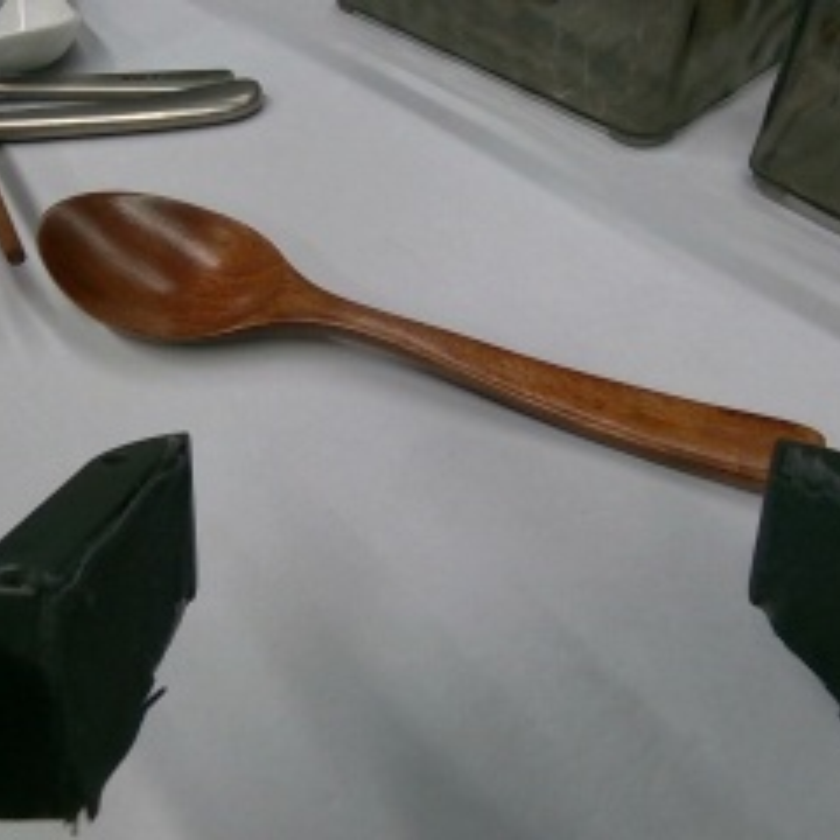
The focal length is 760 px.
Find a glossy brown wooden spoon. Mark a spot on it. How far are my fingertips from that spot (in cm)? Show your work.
Where the fingertips would meet: at (458, 464), depth ≈ 11.2 cm
Glossy brown wooden spoon: at (173, 274), depth ≈ 17.7 cm
Forward = object depth − fingertip depth = 17.7 − 11.2 = 6.5 cm
Right of the fingertips ≈ -6.1 cm
Down from the fingertips ≈ -4.0 cm
Total distance = √(forward² + right² + down²) = √(6.5² + (-6.1)² + (-4.0)²) = 9.8 cm
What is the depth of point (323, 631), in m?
0.137
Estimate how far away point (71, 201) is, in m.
0.186
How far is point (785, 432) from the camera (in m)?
0.147
